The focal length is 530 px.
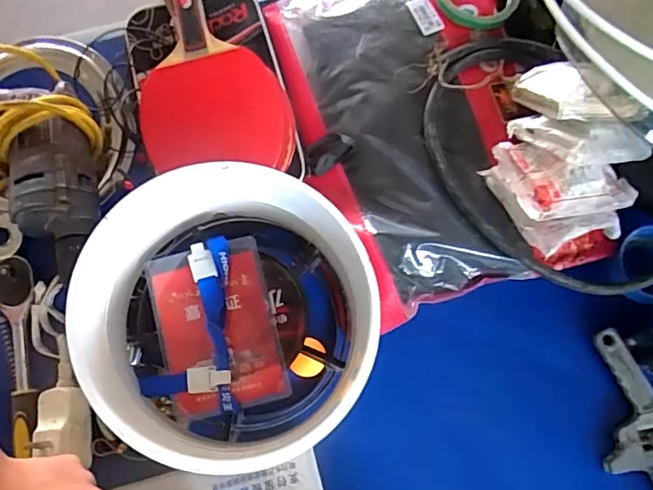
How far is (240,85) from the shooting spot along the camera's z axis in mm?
575

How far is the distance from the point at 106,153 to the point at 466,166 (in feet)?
1.323

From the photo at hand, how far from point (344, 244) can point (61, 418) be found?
341 millimetres

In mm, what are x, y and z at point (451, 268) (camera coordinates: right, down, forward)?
(129, 26, 561)

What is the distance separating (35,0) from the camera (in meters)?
1.684

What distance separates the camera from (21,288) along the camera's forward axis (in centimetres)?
54.4

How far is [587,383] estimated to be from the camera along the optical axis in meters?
0.590

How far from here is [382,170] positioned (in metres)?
0.579

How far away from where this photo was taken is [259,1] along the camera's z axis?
0.663m

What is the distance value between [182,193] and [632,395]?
19.82 inches

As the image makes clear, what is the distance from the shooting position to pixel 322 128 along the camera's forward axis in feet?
2.018

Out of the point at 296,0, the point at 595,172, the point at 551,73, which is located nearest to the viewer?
the point at 595,172

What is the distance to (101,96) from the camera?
620 millimetres

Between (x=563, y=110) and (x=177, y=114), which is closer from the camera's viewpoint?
(x=563, y=110)

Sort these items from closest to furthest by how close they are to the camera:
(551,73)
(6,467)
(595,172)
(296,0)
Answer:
(6,467) → (595,172) → (551,73) → (296,0)

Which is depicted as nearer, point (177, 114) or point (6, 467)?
point (6, 467)

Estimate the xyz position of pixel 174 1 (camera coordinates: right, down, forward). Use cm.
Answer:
(-16.3, -25.9, 57.9)

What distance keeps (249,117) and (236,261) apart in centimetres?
21.3

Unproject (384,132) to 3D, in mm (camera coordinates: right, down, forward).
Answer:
(62, -122, 595)

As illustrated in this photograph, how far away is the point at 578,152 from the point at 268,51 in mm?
360

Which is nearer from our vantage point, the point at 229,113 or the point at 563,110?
the point at 563,110

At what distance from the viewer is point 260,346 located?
43.1 cm

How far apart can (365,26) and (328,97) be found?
9.7 cm
